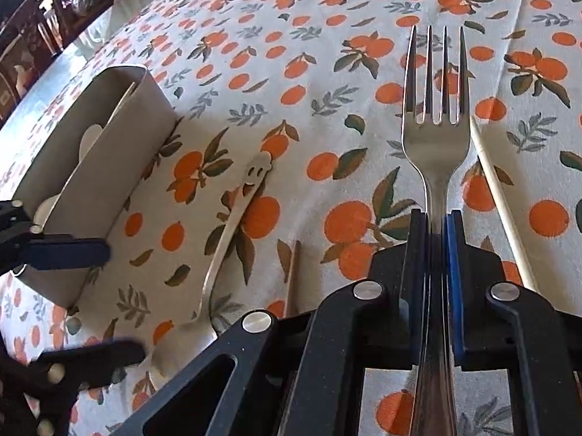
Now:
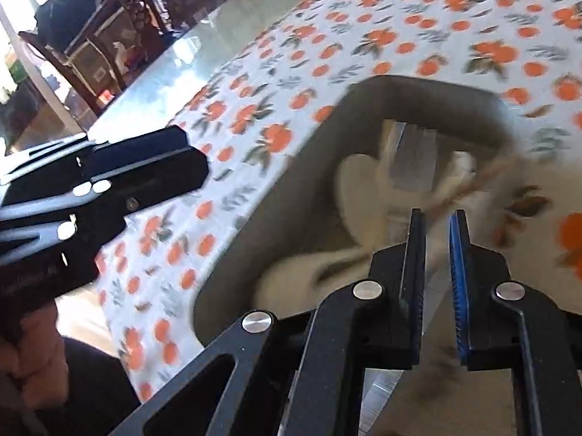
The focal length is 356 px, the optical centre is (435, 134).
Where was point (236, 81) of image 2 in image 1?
[74, 88]
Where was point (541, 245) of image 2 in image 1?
[165, 176]
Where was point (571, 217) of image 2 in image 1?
[189, 154]
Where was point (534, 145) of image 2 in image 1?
[194, 105]
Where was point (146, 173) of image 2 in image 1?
moved
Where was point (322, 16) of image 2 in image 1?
[138, 28]
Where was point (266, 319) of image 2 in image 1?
on the gripper
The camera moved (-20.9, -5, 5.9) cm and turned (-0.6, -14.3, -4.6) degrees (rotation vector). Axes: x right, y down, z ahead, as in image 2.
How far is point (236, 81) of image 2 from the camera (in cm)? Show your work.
In image 1: (74, 88)
Lens distortion: too large to triangulate
Depth: about 41.7 cm
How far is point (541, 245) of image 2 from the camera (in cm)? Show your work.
In image 1: (165, 176)
Lens distortion: too large to triangulate
Depth: about 19.4 cm
